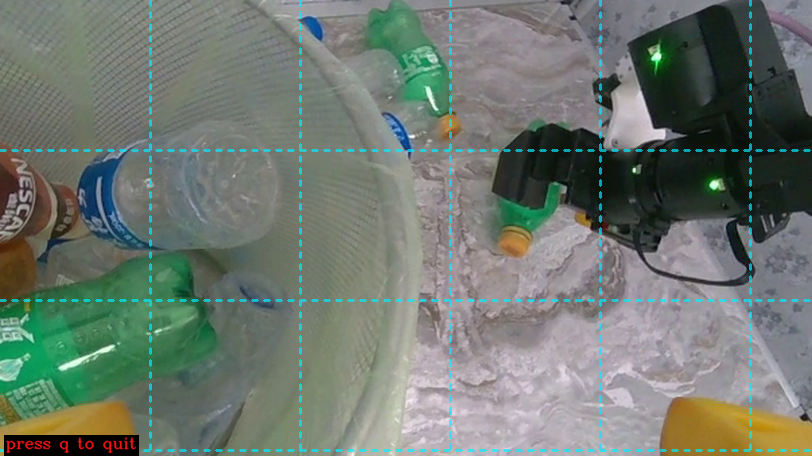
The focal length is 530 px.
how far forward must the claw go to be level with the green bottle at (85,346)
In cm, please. about 12.1cm
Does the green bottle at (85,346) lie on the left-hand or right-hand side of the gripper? left
